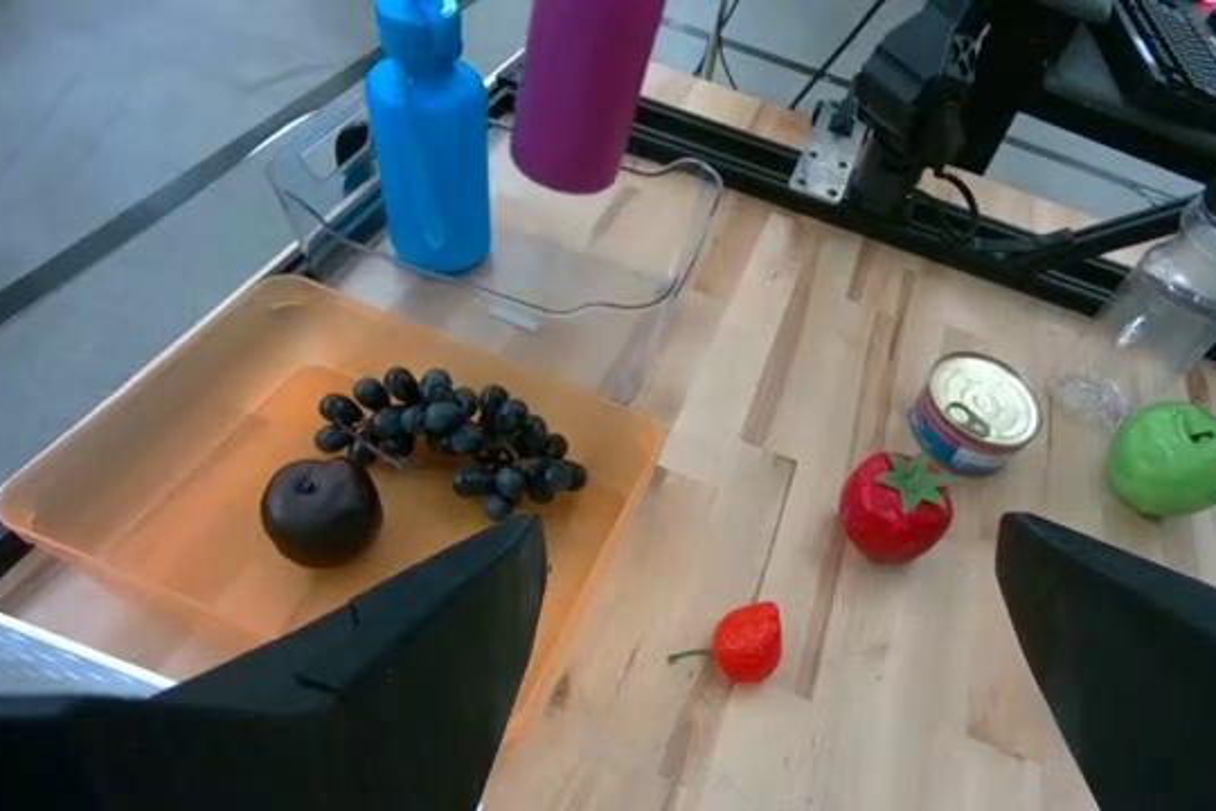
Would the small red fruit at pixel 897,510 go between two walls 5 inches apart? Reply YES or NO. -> YES
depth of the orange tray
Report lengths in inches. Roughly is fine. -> 15
